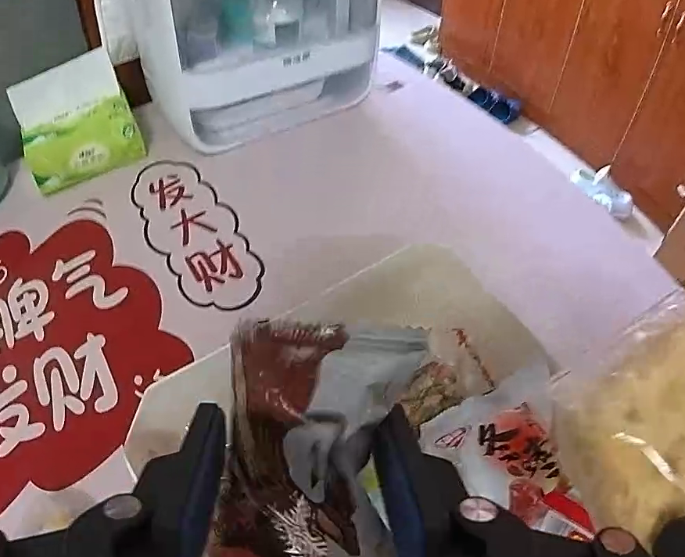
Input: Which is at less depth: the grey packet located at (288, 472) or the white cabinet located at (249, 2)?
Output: grey packet
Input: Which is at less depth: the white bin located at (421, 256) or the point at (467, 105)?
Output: white bin located at (421, 256)
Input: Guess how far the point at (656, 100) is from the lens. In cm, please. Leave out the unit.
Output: 135.9
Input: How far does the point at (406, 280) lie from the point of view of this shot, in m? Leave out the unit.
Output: 0.342
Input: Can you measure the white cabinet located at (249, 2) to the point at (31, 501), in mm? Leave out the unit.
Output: 474
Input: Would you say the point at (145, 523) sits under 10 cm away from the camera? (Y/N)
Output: Y.
